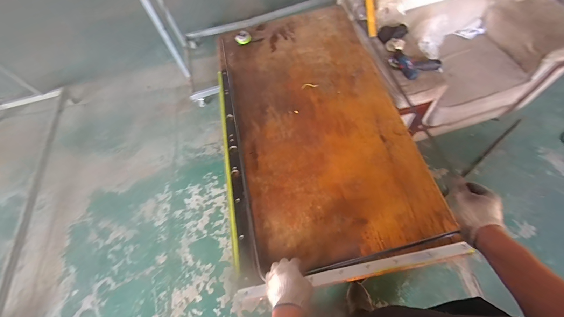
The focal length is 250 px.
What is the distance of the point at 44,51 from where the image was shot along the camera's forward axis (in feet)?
6.452

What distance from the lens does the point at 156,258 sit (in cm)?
150.4

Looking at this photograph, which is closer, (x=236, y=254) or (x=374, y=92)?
(x=236, y=254)

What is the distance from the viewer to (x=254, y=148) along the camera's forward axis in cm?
89.8

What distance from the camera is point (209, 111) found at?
2.040 meters

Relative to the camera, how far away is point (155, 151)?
1.855 meters

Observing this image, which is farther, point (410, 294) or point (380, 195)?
point (410, 294)

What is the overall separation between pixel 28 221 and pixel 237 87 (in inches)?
67.83

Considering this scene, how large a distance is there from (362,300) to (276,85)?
1113mm

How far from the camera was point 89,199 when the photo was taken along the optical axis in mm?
1716

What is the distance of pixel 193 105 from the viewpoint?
1.989 meters

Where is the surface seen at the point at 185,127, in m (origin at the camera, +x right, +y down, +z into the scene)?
(-0.748, -0.239, 1.923)

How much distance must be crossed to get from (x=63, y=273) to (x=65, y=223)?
31.5cm

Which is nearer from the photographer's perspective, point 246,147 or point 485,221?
point 485,221

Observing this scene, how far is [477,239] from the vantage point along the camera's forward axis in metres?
0.497

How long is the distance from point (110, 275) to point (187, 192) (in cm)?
64.3

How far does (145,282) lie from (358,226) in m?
1.356

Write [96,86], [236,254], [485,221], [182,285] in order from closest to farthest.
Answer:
[485,221], [236,254], [182,285], [96,86]

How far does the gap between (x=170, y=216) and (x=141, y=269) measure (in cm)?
33.5

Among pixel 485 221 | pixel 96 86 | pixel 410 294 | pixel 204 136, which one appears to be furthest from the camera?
pixel 96 86

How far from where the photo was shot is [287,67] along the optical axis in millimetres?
1062

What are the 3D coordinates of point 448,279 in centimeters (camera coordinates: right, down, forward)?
(84.2, 61.5, 126.2)

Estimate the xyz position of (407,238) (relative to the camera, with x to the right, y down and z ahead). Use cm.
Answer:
(35.1, 22.4, 69.3)
